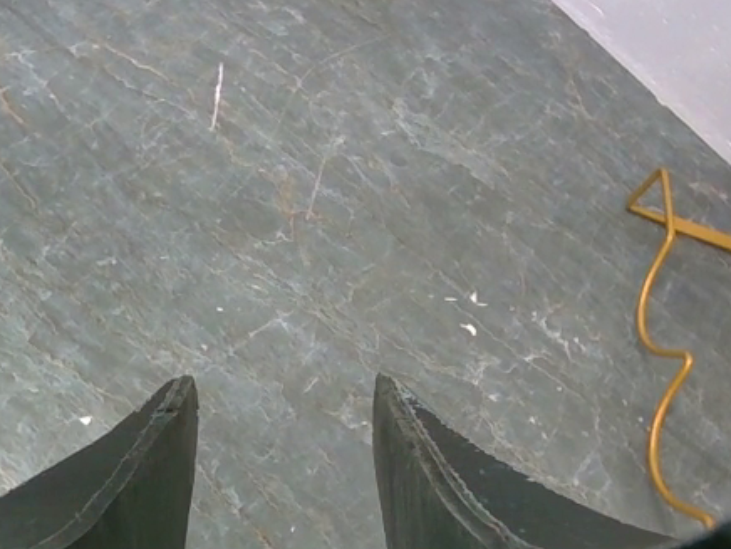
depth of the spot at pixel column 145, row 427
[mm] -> 108 mm
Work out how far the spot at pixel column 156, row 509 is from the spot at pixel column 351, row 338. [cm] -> 31.9 cm
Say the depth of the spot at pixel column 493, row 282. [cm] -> 48.1 cm
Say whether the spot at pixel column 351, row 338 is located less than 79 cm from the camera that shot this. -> Yep
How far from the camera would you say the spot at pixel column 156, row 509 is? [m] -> 0.098 m
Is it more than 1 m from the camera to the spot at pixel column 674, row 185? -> Nope
